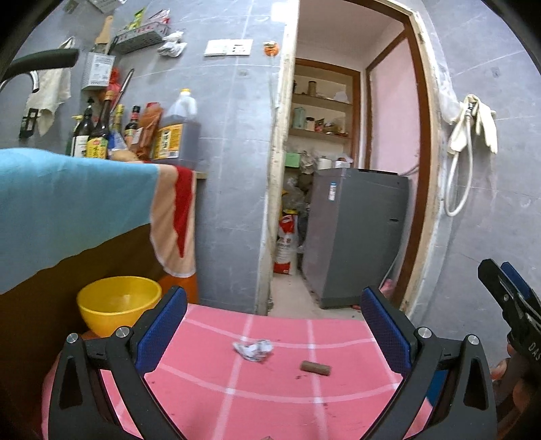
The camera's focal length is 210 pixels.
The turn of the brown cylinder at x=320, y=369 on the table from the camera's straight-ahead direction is 70 degrees.
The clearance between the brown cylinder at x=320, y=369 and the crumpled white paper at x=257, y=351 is 4.5 cm.
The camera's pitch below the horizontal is 10 degrees.
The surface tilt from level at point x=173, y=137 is 88 degrees.
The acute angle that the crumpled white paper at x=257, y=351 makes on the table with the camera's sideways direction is 1 degree.
